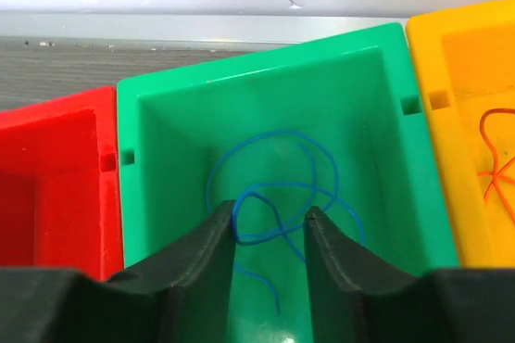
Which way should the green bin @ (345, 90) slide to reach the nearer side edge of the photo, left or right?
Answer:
Right
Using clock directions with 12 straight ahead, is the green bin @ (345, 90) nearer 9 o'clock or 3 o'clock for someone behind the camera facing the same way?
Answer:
3 o'clock
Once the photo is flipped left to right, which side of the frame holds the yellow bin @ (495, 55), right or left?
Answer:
Left
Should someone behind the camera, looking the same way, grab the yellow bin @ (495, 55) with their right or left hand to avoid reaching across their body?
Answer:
Right
